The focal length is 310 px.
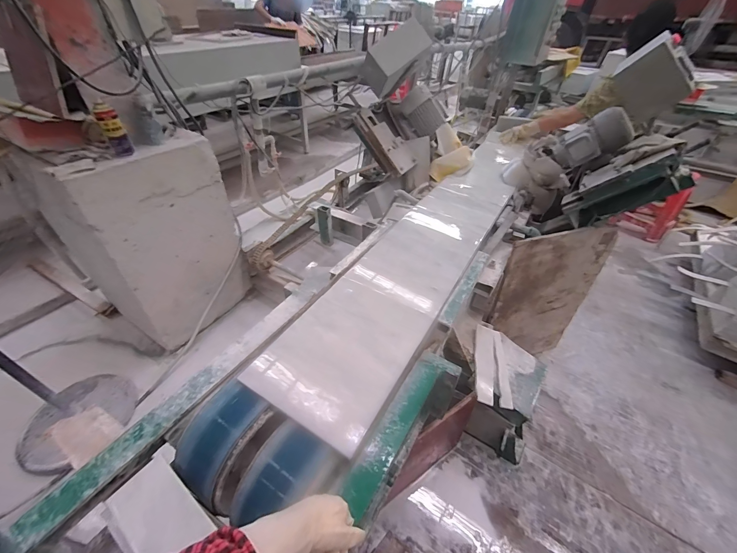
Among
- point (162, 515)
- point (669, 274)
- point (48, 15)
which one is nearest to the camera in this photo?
point (162, 515)

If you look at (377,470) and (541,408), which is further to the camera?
(541,408)

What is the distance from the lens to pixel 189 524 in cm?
55.6

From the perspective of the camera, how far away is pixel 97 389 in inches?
53.40

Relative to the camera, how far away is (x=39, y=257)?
1876mm

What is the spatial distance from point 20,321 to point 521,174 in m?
2.630

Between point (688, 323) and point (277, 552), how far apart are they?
233.0 centimetres

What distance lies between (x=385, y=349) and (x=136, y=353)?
152.0 centimetres

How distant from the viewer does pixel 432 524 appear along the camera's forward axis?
110.7 cm

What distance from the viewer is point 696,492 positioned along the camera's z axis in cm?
117.5

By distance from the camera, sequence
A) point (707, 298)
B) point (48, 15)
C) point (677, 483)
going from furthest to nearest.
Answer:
point (707, 298)
point (677, 483)
point (48, 15)

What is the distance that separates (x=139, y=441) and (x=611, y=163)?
155.0cm

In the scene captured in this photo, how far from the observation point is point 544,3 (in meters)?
1.480

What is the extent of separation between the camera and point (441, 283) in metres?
0.926

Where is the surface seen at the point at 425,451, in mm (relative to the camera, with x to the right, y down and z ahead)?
(190, 589, 1053)

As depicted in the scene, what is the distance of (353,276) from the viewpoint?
3.063 feet

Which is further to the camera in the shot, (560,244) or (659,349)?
(659,349)

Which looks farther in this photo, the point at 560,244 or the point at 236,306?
the point at 236,306

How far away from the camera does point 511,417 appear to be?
109.5cm

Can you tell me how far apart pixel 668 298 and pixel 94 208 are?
296.9cm

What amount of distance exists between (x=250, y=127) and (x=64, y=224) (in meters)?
1.199

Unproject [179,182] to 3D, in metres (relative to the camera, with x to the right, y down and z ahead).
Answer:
(-0.787, -0.392, 1.304)

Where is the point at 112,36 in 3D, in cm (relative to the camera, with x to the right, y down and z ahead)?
(-87.9, -82.5, 107.4)
